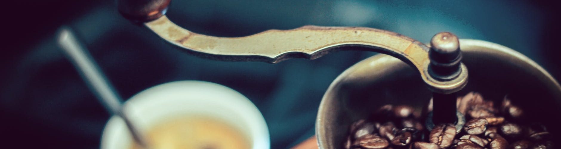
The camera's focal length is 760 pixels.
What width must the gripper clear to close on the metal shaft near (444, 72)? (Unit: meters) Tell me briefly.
About 0.011 m across.

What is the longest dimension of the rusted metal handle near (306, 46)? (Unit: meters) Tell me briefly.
I'd guess 0.133 m.

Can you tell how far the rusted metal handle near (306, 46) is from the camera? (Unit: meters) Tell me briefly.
It's about 0.316 m away.

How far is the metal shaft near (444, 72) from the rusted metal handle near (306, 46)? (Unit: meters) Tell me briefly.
About 0.057 m.

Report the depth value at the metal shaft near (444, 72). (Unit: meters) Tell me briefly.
0.301 m from the camera.

